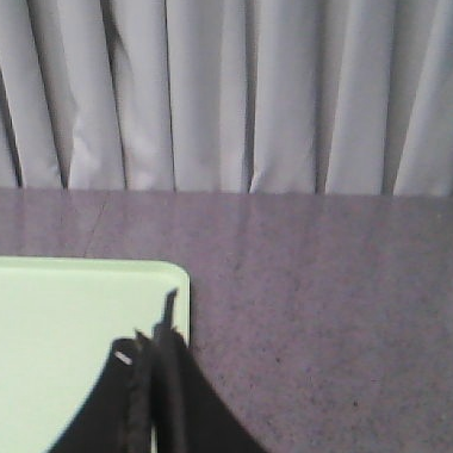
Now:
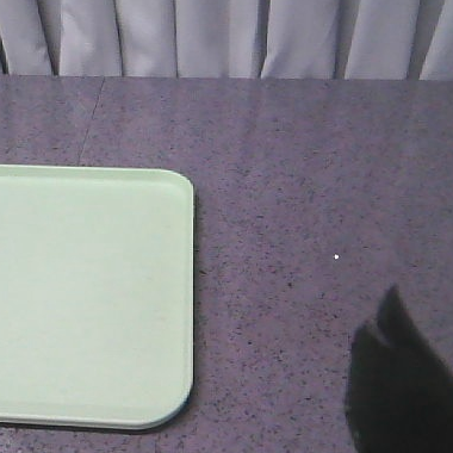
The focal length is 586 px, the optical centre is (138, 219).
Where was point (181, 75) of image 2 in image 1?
[178, 189]
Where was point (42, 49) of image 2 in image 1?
[54, 166]
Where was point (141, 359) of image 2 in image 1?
hidden
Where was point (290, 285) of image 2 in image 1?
[279, 360]
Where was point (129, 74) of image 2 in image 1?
[131, 188]
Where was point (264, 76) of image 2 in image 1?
[252, 191]
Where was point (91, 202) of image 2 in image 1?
[95, 289]
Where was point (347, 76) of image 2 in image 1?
[327, 192]
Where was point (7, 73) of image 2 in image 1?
[22, 186]
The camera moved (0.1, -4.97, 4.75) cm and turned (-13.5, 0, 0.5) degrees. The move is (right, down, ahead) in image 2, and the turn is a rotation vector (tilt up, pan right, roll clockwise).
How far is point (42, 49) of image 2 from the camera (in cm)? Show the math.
Same point in image 1: (54, 166)
Lens distortion: small
Corrected for the turn = (54, 166) rotated by (13.5, 0, -0.5) degrees = (49, 22)
Shift in y = 22 - 49 = -27 px
Pixels from centre = 22 - 219 = -197 px
Depth = (focal length * move down - pixels from centre * move ahead) / shift = (586 * (-4.97) - (-197) * 4.75) / (-27) = (-2912.42 - (-935.75)) / (-27) = -1976.67 / (-27) = 73.2 cm
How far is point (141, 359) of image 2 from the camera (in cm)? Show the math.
Same point in image 1: hidden, so can't triangulate
Depth ~ 38.1 cm
